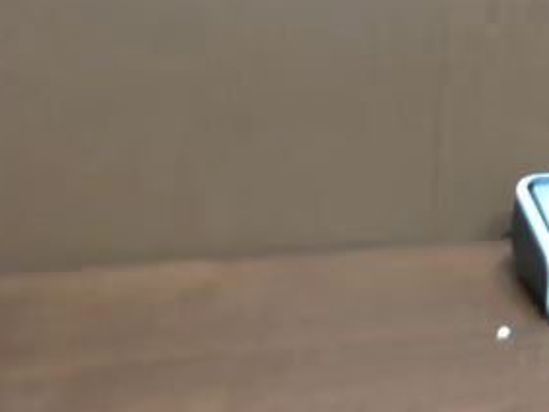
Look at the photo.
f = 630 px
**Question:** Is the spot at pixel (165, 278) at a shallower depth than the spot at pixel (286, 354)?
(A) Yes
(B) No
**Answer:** B

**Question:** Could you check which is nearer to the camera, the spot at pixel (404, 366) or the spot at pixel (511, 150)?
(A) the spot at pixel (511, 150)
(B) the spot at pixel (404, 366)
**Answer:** B

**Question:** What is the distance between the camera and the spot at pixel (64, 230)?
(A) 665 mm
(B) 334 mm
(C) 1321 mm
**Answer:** A

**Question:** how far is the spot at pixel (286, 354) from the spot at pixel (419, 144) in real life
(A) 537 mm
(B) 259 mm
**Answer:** B

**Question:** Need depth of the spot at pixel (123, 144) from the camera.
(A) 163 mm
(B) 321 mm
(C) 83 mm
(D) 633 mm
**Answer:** D

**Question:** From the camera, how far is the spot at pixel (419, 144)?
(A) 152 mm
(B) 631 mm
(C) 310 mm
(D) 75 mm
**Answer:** B

